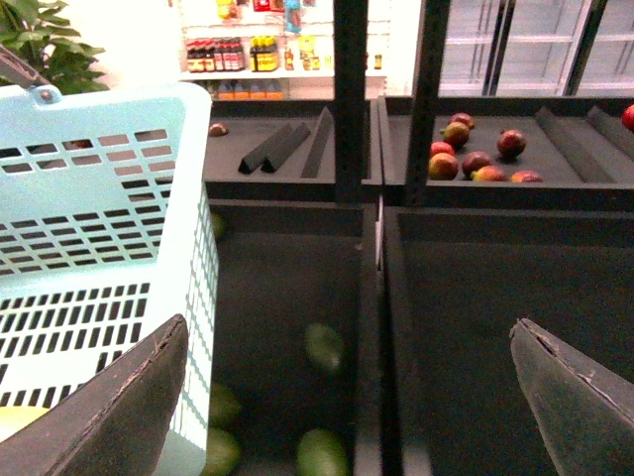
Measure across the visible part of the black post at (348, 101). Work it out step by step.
Actual size: about 5.4 cm
Edge pixels: (335, 101), (364, 101)
Size in pixels = 364 - 335 = 29 px
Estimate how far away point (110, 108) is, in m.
0.304
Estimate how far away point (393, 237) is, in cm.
75.3
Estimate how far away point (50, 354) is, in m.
0.367
